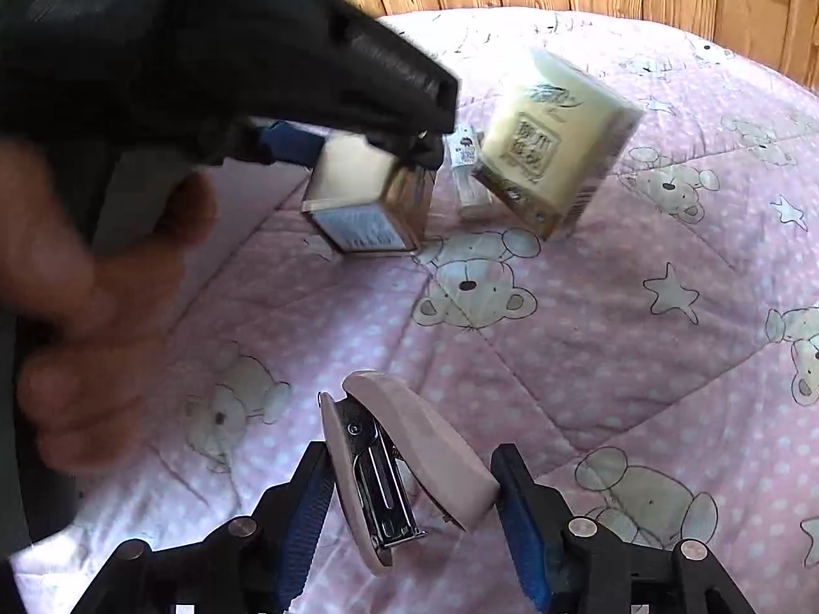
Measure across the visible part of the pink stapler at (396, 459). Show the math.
Actual size ≈ 3.7 cm
Edge pixels: (337, 489), (454, 430)
Apparent size = √((454 - 337)² + (489 - 430)²) = 131 px
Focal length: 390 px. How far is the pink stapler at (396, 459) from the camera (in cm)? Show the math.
Distance = focal length × actual size / apparent size = 390 × 3.7 / 131 = 11.0 cm
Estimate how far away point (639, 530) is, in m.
0.107
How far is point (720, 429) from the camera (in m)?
0.112
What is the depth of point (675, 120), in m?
0.195
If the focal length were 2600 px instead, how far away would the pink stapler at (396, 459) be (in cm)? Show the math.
Distance = focal length × actual size / apparent size = 2600 × 3.7 / 131 = 73.4 cm
